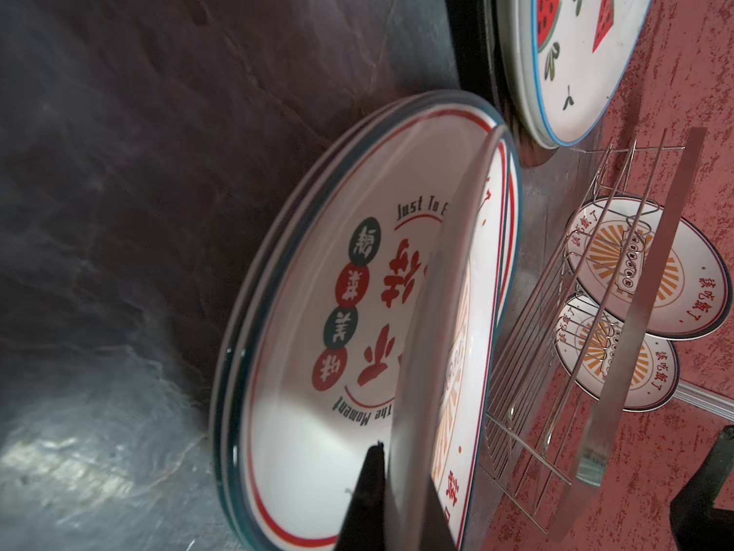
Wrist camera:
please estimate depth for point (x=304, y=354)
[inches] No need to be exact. Approx. 5 inches.
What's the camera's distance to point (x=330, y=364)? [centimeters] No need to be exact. Approx. 13 centimeters.
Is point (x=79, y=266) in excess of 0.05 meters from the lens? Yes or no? Yes.
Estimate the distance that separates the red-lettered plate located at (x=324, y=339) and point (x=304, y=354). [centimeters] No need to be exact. Approx. 1 centimeter.
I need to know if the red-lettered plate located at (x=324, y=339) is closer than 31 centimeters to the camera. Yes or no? Yes.
